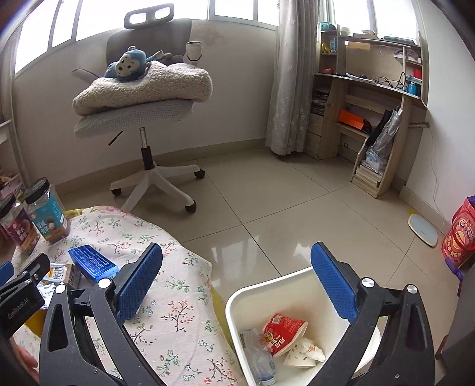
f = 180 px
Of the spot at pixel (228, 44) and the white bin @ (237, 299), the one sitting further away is the spot at pixel (228, 44).
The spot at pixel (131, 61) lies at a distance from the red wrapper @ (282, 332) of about 935 millimetres.
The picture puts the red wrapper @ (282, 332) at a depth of 343 millimetres.
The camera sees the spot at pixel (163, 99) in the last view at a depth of 519 millimetres.
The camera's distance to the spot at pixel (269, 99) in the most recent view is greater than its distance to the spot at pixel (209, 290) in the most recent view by 1009 millimetres.
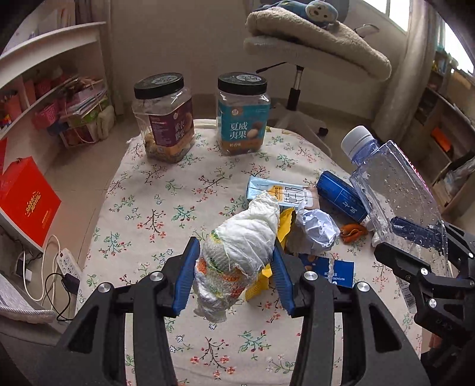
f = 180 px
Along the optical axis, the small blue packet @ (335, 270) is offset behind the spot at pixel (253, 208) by 99 millimetres.
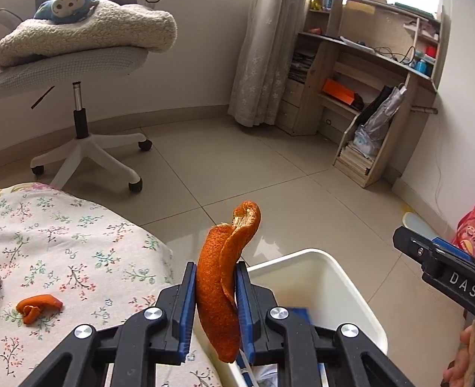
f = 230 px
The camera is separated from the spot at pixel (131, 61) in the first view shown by 432 millimetres.
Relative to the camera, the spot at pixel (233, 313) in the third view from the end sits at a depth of 263 millimetres.
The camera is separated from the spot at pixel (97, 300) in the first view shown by 50 millimetres.
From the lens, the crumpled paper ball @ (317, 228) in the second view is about 187 millimetres away.
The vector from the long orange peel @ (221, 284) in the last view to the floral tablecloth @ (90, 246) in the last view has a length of 274 millimetres.
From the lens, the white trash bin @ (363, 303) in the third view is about 287 millimetres away.
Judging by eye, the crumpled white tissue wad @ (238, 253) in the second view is 94 millimetres from the camera.
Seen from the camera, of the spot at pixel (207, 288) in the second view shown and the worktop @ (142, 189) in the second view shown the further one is the worktop @ (142, 189) in the second view shown.
